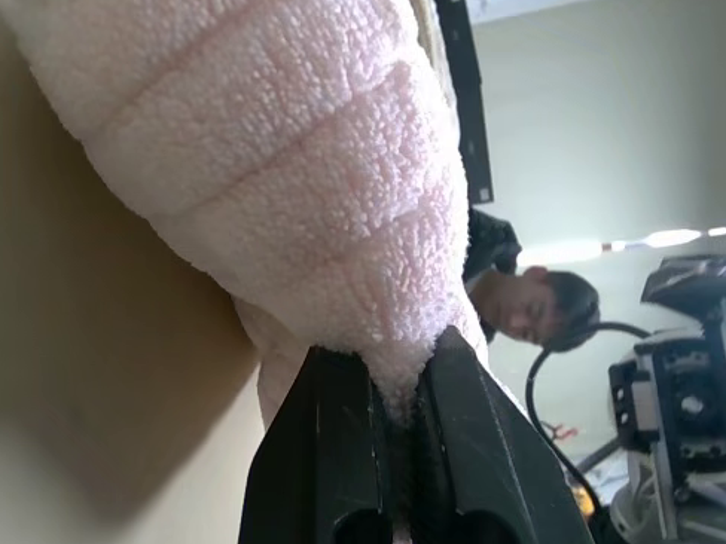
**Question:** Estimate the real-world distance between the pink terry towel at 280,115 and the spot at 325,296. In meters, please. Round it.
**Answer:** 0.02 meters.

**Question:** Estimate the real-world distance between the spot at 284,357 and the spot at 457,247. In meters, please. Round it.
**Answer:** 0.03 meters.

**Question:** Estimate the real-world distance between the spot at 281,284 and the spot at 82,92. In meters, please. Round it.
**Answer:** 0.03 meters.

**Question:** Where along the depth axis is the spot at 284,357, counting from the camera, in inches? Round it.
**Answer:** 4 inches.

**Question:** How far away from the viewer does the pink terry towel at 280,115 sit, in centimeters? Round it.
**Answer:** 6 centimeters.

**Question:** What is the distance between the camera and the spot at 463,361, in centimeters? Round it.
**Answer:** 7 centimeters.

